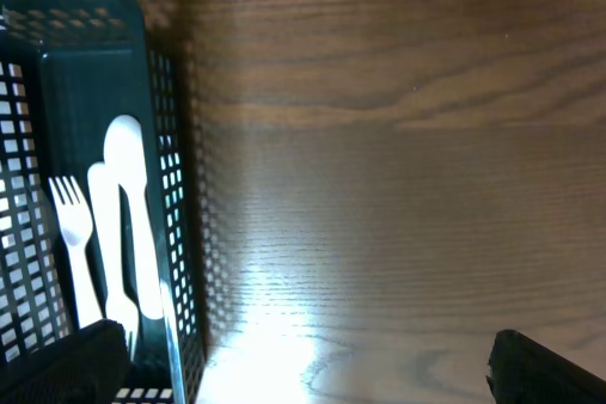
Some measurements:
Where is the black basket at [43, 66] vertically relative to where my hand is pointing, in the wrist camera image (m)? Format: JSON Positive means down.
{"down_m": -0.05}
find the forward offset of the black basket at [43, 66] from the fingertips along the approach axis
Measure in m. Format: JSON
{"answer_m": 0.22}
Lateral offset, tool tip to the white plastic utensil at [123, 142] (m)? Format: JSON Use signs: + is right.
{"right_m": -0.13}
